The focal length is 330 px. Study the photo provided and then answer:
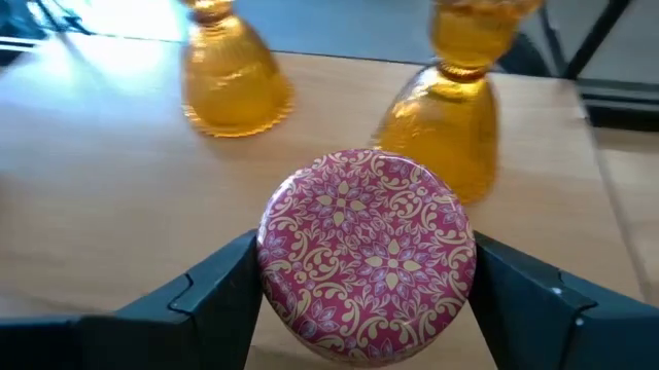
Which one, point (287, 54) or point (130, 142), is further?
point (287, 54)

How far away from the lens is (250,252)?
87mm

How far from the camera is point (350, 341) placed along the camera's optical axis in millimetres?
77

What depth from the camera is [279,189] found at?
98 millimetres

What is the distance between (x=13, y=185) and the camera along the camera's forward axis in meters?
0.181

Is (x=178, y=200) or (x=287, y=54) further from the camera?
(x=287, y=54)

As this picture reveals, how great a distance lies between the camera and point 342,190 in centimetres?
9.6

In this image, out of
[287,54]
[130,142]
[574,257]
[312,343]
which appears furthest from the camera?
[287,54]

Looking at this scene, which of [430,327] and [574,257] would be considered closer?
[430,327]

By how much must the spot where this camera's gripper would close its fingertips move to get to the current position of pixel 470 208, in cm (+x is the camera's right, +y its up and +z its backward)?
(5.7, 0.7, -6.0)

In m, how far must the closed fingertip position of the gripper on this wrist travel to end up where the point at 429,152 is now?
0.069

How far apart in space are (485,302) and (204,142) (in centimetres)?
17.1

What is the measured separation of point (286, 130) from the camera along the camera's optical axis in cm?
20.2

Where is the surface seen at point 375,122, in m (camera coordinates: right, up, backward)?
(0.024, 0.039, -0.205)

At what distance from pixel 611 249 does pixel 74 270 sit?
0.818 feet

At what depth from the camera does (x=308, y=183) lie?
9.7 centimetres

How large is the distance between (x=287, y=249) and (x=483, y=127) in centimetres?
11.2

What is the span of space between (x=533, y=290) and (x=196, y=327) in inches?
2.65

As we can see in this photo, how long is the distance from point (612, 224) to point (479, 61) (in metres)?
0.111

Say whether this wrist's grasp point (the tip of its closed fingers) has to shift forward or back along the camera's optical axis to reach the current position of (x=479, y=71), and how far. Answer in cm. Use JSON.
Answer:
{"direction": "forward", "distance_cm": 2.5}

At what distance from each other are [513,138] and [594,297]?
0.151 meters

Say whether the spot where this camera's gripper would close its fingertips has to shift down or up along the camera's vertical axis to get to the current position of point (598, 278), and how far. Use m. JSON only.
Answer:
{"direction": "down", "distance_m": 0.022}

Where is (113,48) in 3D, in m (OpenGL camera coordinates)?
(-0.170, 0.105, -0.252)

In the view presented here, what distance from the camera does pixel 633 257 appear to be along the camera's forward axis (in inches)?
6.09

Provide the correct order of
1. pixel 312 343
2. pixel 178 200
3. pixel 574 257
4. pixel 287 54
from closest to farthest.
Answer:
pixel 312 343, pixel 574 257, pixel 178 200, pixel 287 54

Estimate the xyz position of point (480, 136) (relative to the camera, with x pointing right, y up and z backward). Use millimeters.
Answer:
(67, 23, -154)

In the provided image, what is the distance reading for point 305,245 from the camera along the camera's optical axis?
0.088 meters
